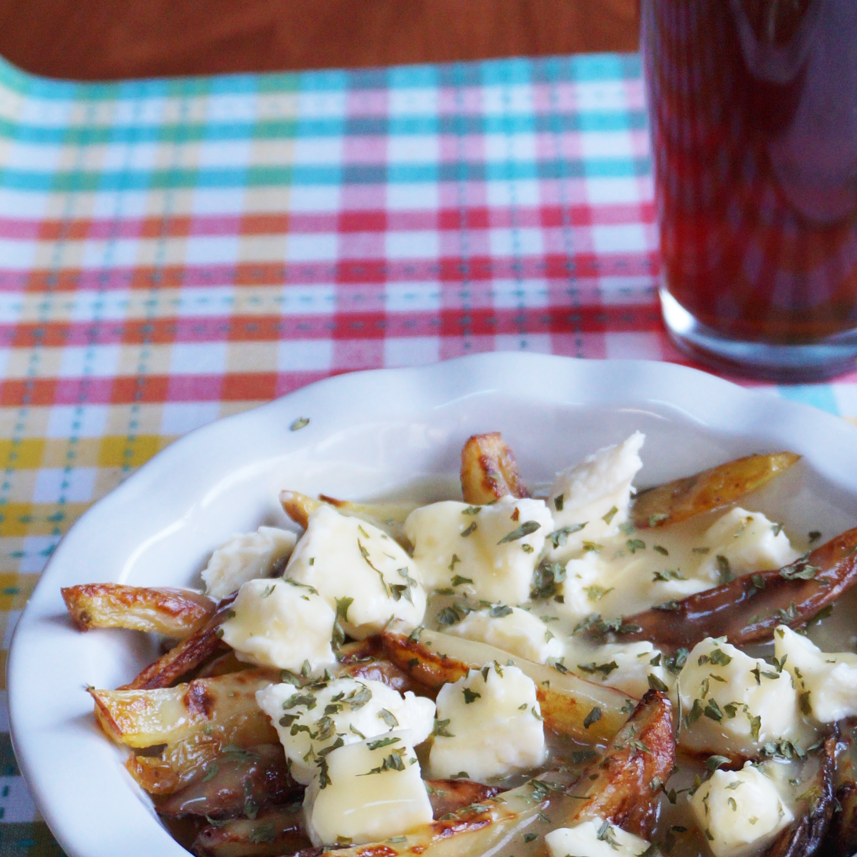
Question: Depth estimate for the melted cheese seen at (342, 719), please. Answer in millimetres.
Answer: 433

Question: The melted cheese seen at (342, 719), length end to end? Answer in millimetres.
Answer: 30

